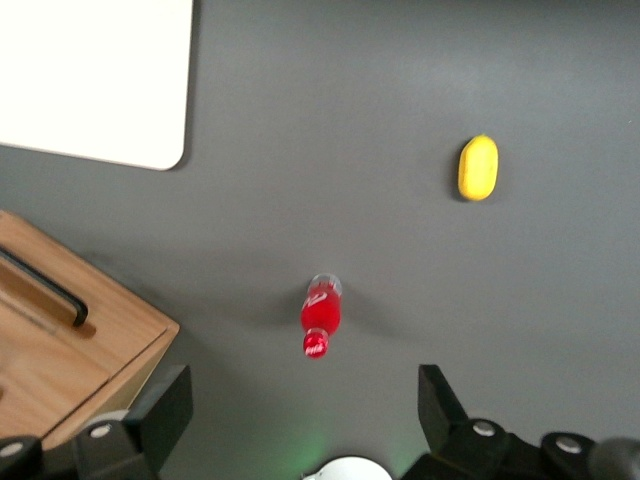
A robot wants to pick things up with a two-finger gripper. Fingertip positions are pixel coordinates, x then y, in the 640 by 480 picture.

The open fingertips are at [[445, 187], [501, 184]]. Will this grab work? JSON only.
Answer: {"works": true}

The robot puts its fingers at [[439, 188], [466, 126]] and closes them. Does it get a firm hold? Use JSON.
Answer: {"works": false, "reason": "slips"}

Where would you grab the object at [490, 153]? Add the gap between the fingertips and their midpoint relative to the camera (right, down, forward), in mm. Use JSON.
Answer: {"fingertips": [[444, 167], [504, 174]], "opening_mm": 84, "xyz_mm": [207, -96, 533]}

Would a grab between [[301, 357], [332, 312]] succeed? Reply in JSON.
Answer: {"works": true}

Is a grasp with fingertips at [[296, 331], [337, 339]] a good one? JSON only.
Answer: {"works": true}

